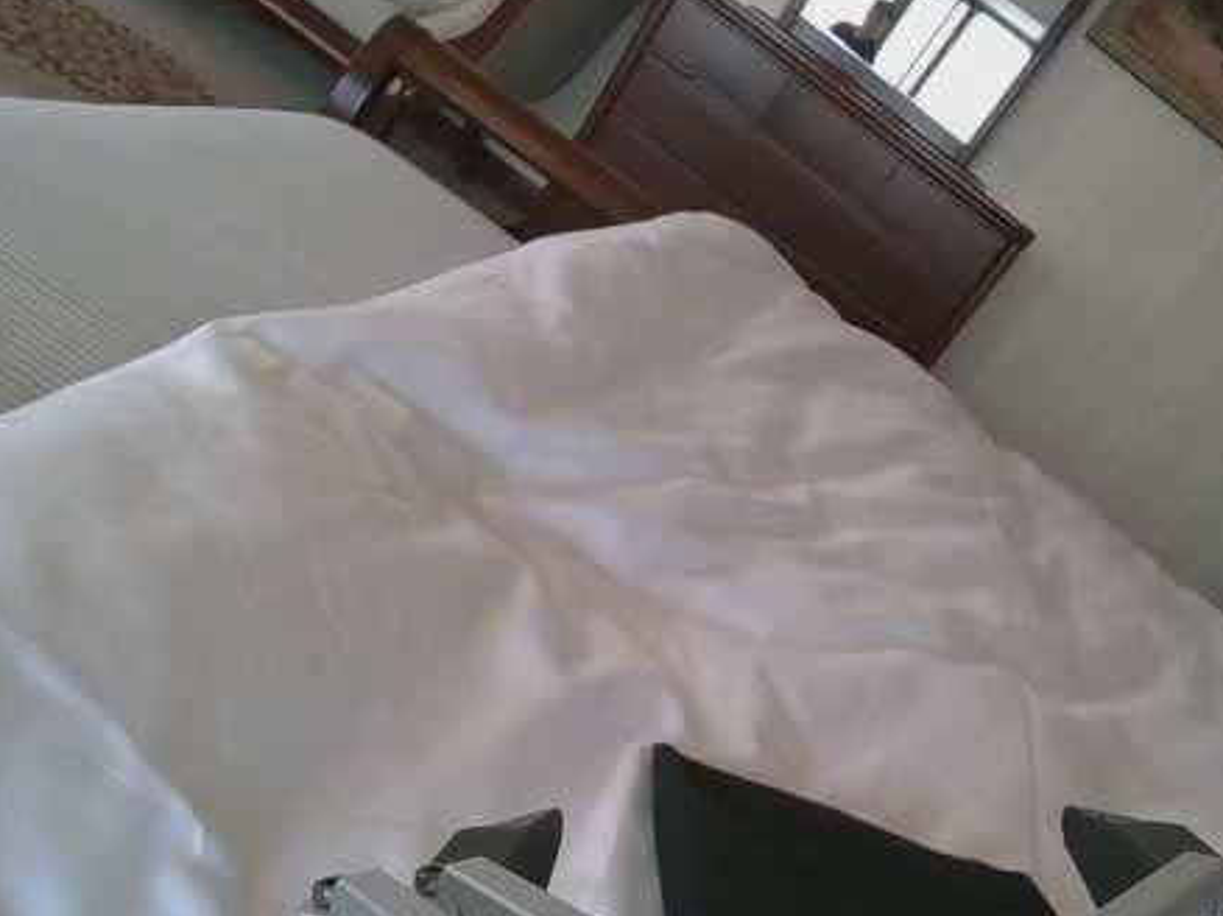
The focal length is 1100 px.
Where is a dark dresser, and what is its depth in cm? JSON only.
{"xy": [716, 115], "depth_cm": 287.6}
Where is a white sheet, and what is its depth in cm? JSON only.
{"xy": [314, 590], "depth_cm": 35.8}
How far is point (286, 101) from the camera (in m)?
2.759
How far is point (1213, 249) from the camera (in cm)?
330.6
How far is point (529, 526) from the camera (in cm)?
56.4
